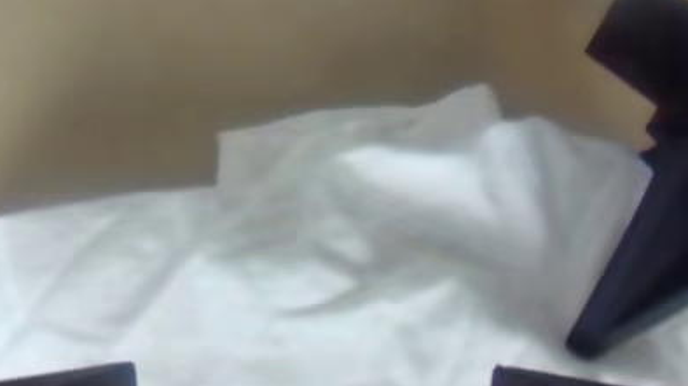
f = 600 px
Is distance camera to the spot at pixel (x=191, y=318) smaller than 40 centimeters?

Yes

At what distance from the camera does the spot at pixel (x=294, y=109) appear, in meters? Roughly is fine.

0.27 meters

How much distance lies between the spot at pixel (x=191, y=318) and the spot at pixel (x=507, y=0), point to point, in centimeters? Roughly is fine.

29 centimeters

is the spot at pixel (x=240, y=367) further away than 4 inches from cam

Yes

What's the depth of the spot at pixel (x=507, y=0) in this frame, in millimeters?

372 millimeters

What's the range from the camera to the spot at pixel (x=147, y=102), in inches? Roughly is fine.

10 inches

